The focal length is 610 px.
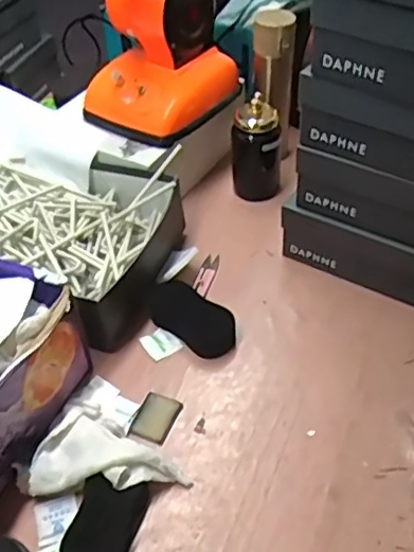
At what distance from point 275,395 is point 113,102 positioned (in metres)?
0.507

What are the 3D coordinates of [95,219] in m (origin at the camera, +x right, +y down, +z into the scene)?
(-0.160, -0.080, 0.905)

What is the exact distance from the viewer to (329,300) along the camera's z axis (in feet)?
2.760

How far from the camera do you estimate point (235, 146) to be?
0.975 m

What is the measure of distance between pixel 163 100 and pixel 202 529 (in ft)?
1.955

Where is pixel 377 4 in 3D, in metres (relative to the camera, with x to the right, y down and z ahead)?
(0.165, -0.261, 0.606)

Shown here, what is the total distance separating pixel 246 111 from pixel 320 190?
20.1cm

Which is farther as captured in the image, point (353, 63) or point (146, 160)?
point (146, 160)

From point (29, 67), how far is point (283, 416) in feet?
3.004

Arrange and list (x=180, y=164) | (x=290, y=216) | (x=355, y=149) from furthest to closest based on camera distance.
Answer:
(x=180, y=164) > (x=290, y=216) > (x=355, y=149)

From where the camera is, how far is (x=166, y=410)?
2.391ft

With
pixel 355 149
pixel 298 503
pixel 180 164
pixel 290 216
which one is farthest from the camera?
pixel 180 164

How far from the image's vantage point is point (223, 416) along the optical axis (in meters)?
0.724

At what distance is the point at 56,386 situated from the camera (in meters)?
0.711

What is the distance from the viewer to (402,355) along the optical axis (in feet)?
2.538

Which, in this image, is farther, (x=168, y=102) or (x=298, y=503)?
(x=168, y=102)

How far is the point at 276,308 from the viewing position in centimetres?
84.3

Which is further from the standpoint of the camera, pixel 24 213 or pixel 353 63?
pixel 24 213

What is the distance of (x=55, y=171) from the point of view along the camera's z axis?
0.953 meters

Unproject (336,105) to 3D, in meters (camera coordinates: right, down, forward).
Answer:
(0.148, -0.194, 0.709)

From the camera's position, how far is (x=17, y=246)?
34.03 inches

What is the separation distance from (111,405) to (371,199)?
0.408 m
